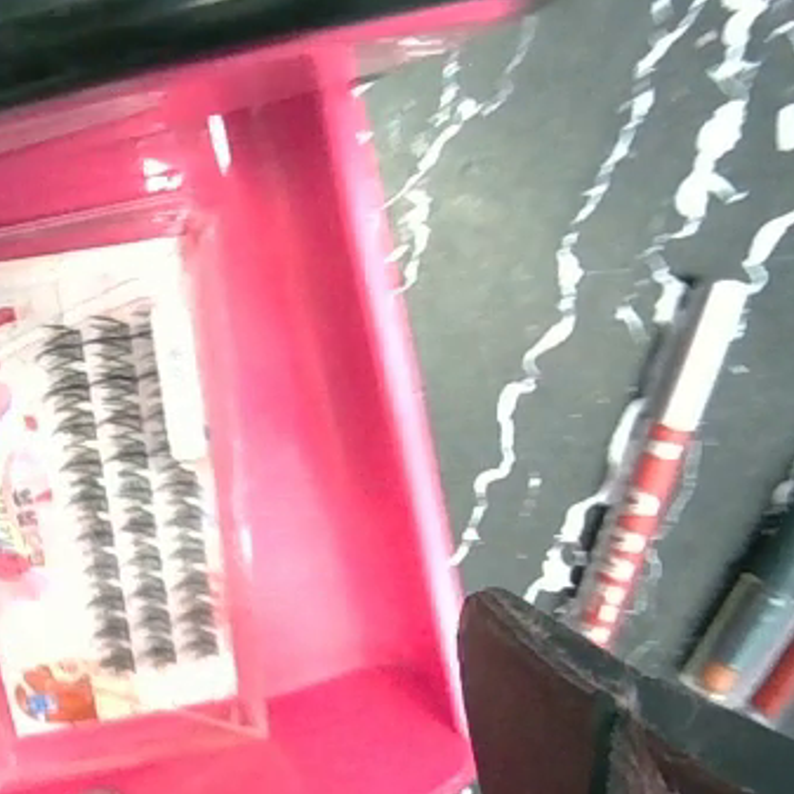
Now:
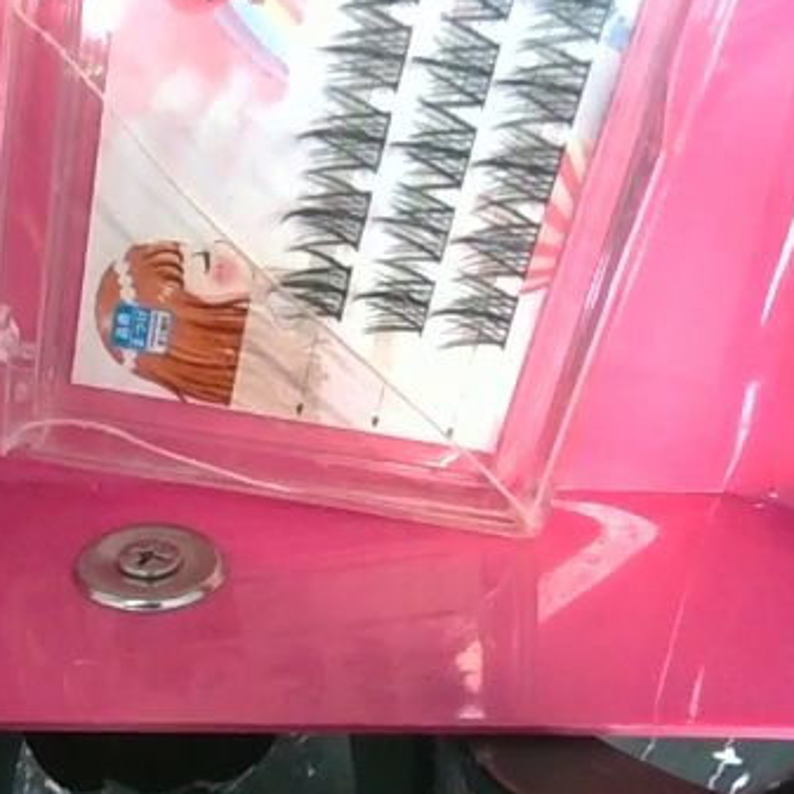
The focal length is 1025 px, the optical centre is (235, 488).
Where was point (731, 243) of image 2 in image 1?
[280, 589]
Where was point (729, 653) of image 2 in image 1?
out of view
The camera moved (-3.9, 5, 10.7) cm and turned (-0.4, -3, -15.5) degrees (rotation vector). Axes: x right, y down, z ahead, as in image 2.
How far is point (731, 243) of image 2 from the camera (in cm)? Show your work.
Same point in image 1: (280, 589)
Lens distortion: small
With the camera's turn undone = (280, 589) rotated by (0.4, 3, 15.5) degrees = (305, 598)
Disparity in x = 305 - 731 = -426 px
Pixels from centre = 305 - 235 = 70 px
Depth = (focal length * move right - pixels from centre * move ahead) / disparity = (1025 * (-3.9) - 70 * 10.7) / (-426) = (-3997.5 - 749) / (-426) = -4746.5 / (-426) = 11.1 cm
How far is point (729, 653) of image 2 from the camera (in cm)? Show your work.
Same point in image 1: out of view, so can't triangulate
Depth by eye: about 9.7 cm
